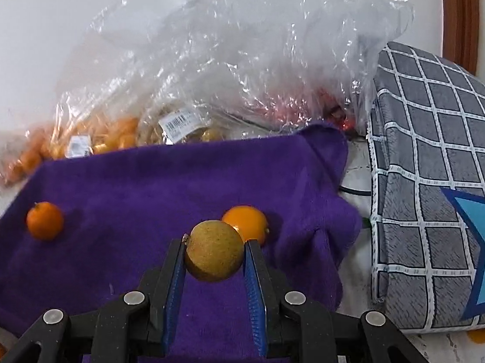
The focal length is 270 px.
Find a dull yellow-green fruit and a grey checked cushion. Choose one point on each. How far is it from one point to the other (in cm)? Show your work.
Dull yellow-green fruit: at (215, 245), depth ≈ 11.0 cm
Grey checked cushion: at (439, 129), depth ≈ 18.8 cm
Gap across the image ≈ 23.1 cm
Depth gap = 18.8 - 11.0 = 7.8 cm
Straight-line distance = sqrt(gap across the image^2 + depth gap^2) = sqrt(23.1^2 + 7.8^2) = 24.4 cm
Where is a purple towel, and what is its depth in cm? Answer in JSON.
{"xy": [125, 204], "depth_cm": 26.4}
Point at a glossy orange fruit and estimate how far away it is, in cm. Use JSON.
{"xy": [43, 219], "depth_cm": 22.7}
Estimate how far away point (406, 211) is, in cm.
16.6
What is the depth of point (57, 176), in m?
0.300
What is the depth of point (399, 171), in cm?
17.3
